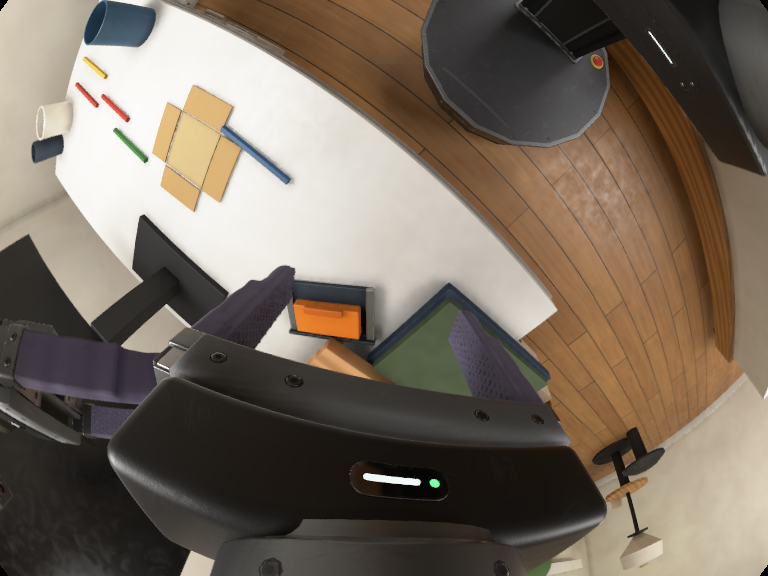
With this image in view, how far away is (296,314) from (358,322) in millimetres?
100

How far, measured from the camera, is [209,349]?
0.209 ft

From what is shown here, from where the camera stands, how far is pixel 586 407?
1.505m

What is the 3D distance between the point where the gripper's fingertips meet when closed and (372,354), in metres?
0.308

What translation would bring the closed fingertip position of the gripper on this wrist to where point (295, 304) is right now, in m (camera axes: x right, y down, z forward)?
(-0.130, 0.014, 0.238)

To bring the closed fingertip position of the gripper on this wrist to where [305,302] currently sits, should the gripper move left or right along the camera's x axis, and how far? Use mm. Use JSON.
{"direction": "left", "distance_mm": 116}

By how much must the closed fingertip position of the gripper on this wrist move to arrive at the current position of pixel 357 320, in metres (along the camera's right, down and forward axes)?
(-0.033, 0.037, 0.234)

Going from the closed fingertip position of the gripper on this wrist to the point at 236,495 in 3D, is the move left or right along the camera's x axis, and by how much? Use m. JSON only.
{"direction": "left", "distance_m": 0.017}

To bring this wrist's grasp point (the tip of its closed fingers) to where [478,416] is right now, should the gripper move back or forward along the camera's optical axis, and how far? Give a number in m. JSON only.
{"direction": "back", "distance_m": 0.117}

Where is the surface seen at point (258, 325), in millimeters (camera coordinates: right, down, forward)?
(-57, 17, 121)

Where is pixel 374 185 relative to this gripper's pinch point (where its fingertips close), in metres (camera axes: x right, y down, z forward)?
(-0.007, -0.144, 0.167)

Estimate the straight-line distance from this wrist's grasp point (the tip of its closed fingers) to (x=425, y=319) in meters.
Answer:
0.235

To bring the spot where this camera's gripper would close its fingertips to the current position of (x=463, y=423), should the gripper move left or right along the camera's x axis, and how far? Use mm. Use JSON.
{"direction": "right", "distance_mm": 26}

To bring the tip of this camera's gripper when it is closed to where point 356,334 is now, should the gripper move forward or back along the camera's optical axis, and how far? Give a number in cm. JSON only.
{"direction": "forward", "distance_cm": 24.7}

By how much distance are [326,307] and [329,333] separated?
0.167ft

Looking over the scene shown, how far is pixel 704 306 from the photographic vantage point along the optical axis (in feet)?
3.240

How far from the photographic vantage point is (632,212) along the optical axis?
35.04 inches

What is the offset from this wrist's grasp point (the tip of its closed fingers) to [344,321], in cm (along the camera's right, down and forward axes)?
(-5.3, 3.9, 23.8)

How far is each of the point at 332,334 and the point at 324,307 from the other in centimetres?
5.3

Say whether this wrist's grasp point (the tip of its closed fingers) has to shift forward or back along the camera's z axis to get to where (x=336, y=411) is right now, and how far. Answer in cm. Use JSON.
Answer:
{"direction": "back", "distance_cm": 12.6}
